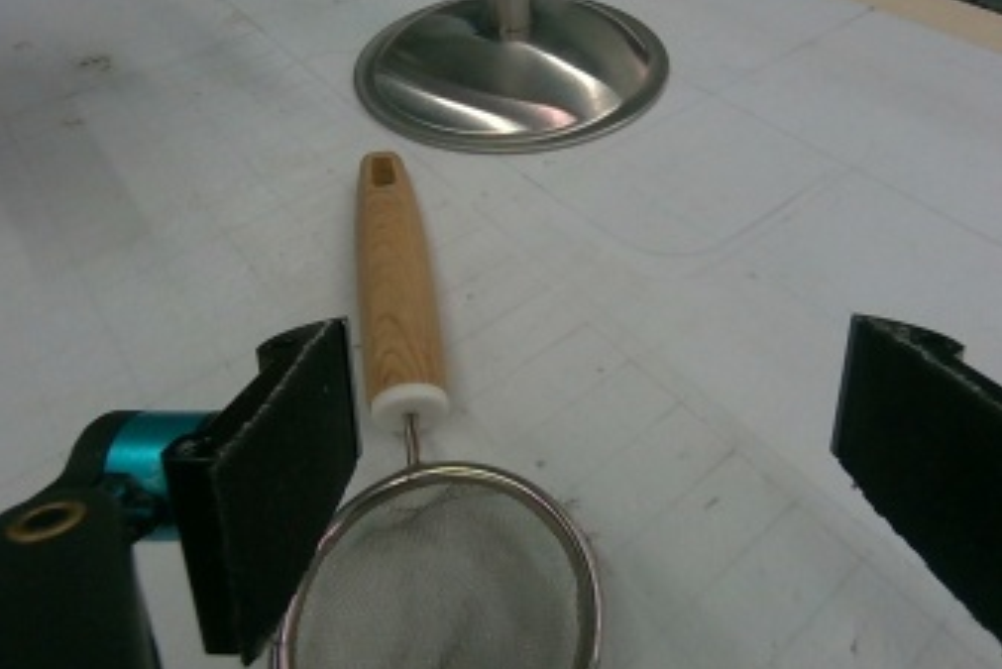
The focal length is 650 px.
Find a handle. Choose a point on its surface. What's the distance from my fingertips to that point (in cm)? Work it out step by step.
Where the fingertips would meet: at (579, 379), depth ≈ 11.2 cm
Handle: at (405, 367), depth ≈ 17.1 cm
Ahead = object depth − fingertip depth = 17.1 − 11.2 = 5.9 cm
Right of the fingertips ≈ -4.1 cm
Down from the fingertips ≈ 0.1 cm
Straight-line distance = √(ahead² + right² + down²) = √(5.9² + (-4.1)² + 0.1²) = 7.2 cm
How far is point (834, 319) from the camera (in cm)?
20.5
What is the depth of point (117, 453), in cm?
7.1
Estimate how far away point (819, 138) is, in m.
0.266
